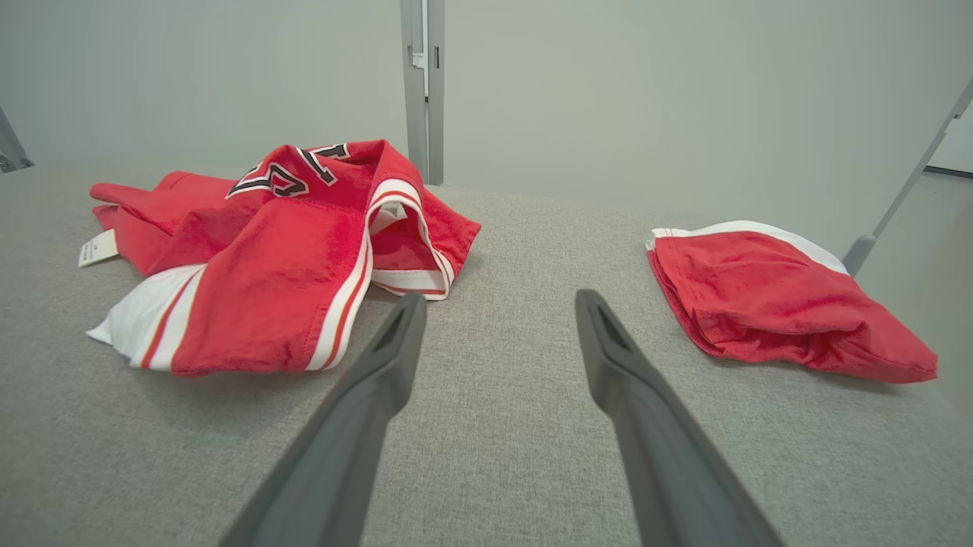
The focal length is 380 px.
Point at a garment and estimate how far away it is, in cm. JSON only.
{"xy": [261, 249], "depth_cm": 21.2}
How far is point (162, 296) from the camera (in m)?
0.20
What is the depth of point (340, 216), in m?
0.27
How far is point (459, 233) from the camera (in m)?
0.29
